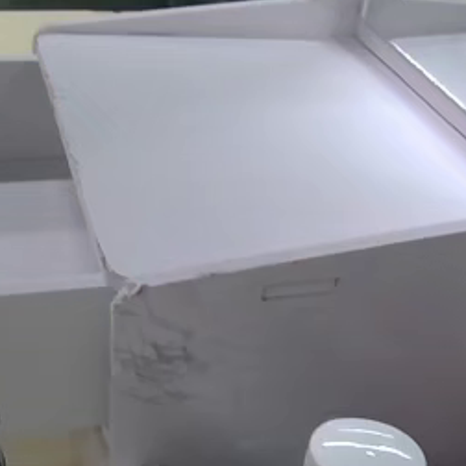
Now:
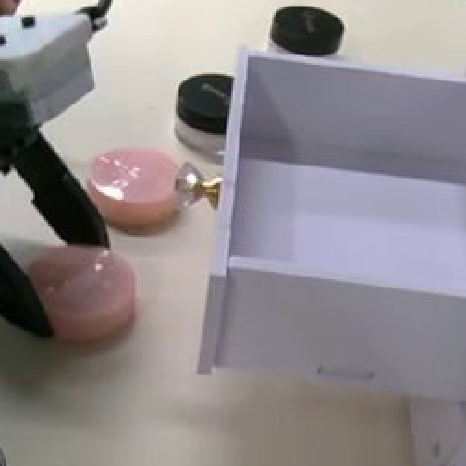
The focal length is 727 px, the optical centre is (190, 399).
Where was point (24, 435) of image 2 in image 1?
out of view
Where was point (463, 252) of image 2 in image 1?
[69, 254]
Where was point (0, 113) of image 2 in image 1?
out of view
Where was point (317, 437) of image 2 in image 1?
out of view
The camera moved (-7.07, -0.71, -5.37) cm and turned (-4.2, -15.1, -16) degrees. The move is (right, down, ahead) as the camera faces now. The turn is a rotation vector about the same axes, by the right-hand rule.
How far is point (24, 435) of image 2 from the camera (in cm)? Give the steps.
Same point in image 1: out of view, so can't triangulate
Depth by eye ≈ 31.1 cm
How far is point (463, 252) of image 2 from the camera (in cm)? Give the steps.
Same point in image 1: (69, 254)
Lens distortion: small
Corrected for the turn = (69, 254) rotated by (4.2, 15.1, 16) degrees = (312, 197)
Disparity in x = 312 - 463 = -151 px
Pixels from centre = 312 - 190 = 122 px
Depth = (focal length * move right - pixels from centre * move ahead) / disparity = (727 * (-7.07) - 122 * (-5.37)) / (-151) = (-5139.89 - (-655.14)) / (-151) = -4484.75 / (-151) = 29.7 cm
